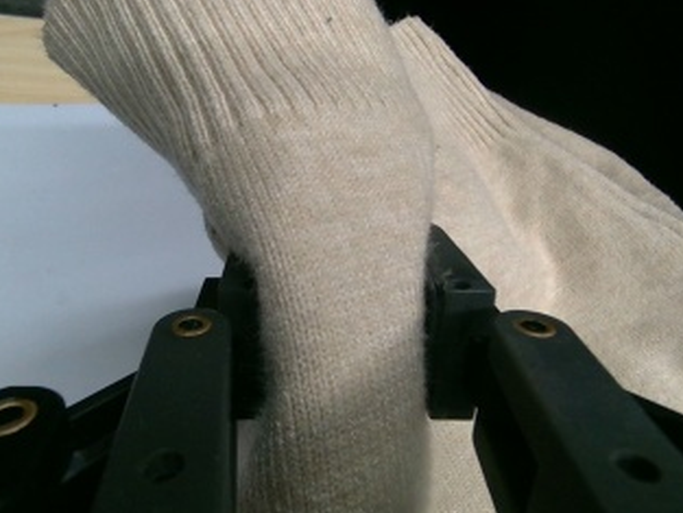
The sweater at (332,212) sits 92 millimetres from the camera.
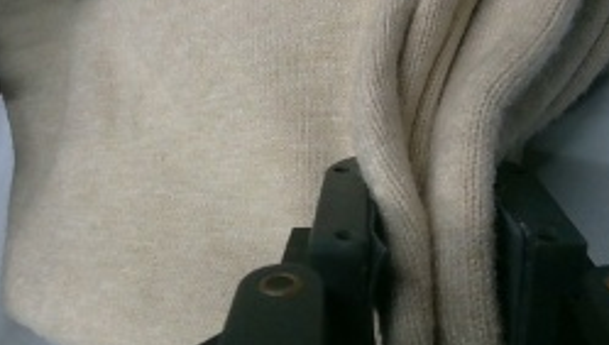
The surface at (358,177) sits 84 millimetres from the camera.
